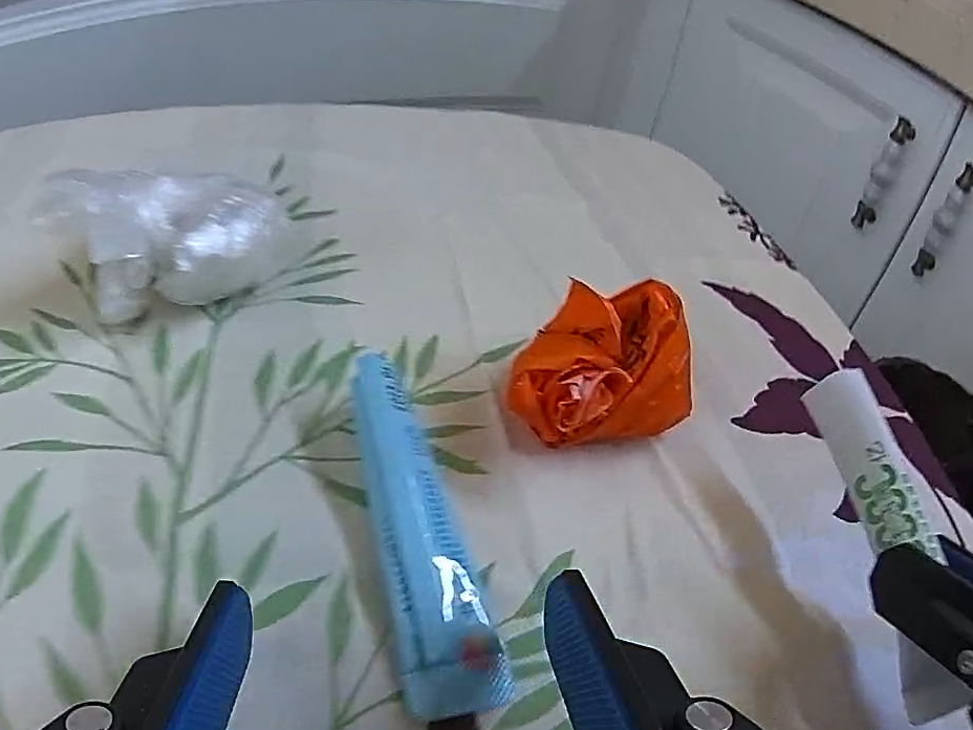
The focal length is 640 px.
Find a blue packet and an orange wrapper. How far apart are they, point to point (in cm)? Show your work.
Blue packet: pixel (425, 549), depth ~ 13.6 cm
Orange wrapper: pixel (601, 364), depth ~ 15.3 cm
Difference across the image ~ 6.1 cm
Depth difference = 15.3 - 13.6 = 1.7 cm
Total distance = sqrt(difference across the image**2 + depth difference**2) = sqrt(6.1**2 + 1.7**2) = 6.3 cm
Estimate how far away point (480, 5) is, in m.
0.545
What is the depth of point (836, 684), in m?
0.128
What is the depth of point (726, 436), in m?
0.181
